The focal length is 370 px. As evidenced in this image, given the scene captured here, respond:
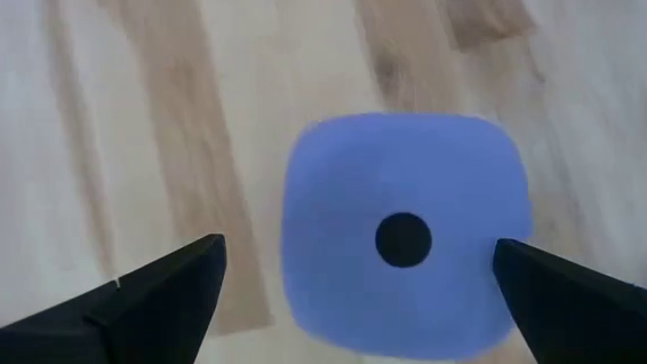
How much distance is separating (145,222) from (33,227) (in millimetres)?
84

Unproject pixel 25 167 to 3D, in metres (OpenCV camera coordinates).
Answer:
(-0.197, -0.009, 0.246)

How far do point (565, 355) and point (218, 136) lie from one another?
19.1 cm

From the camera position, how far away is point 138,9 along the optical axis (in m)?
0.23

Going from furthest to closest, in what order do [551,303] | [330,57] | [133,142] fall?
[133,142] → [330,57] → [551,303]

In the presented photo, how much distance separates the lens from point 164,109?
0.23m

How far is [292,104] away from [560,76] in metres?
0.14

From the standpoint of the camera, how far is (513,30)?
0.616 ft

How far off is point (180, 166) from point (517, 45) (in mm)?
197

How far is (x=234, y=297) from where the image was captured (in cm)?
21.1

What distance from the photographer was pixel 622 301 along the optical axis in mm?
66

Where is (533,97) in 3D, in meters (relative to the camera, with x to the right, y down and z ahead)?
(0.105, -0.042, 0.184)

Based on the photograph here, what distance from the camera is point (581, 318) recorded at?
0.07 metres

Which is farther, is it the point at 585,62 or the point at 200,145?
the point at 200,145

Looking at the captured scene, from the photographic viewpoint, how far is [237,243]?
0.21 m

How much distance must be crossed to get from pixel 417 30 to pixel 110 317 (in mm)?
192

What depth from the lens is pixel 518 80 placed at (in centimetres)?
18.6

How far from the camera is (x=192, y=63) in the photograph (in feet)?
0.74

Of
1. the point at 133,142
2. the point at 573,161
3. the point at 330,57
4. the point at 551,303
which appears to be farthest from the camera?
the point at 133,142

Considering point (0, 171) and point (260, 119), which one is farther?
point (0, 171)

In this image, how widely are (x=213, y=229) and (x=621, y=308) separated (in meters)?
0.19

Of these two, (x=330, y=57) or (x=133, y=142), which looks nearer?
(x=330, y=57)

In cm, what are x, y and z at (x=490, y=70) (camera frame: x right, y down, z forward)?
(8.6, -5.7, 18.9)
